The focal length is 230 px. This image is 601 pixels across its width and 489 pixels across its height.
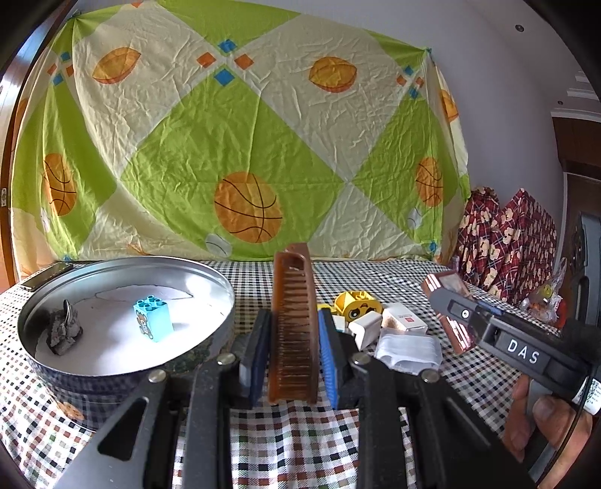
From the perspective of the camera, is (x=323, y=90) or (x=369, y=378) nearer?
(x=369, y=378)

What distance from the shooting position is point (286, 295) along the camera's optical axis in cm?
12.6

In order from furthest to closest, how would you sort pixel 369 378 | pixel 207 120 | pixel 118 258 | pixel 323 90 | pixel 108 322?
pixel 323 90 > pixel 207 120 > pixel 118 258 > pixel 108 322 > pixel 369 378

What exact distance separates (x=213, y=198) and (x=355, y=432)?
0.471m

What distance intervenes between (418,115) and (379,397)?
77.3 cm

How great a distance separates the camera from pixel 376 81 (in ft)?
1.572

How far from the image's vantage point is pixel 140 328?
218 mm

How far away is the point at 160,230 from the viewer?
1.517ft

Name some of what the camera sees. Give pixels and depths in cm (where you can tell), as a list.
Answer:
- clear plastic packet [409, 352]
- white plug [366, 327]: 24.0 cm
- round cookie tin [203, 350]: 14.4 cm
- small white box [404, 320]: 27.4 cm
- light blue toy brick [153, 318]: 20.9 cm
- checked tablecloth [301, 433]: 13.7 cm

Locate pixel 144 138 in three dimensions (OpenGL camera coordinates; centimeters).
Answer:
(-32.1, 25.5, -37.0)

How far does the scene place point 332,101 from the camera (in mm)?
467

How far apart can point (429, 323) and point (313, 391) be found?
0.301m

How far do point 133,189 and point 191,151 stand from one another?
0.159 metres

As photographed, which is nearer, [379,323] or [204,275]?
[379,323]

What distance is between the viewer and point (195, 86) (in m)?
0.368

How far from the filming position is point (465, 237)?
692 mm

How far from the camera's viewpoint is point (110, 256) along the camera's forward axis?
42.7cm

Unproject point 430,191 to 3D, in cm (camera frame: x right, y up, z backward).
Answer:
(42.7, 20.5, -60.8)
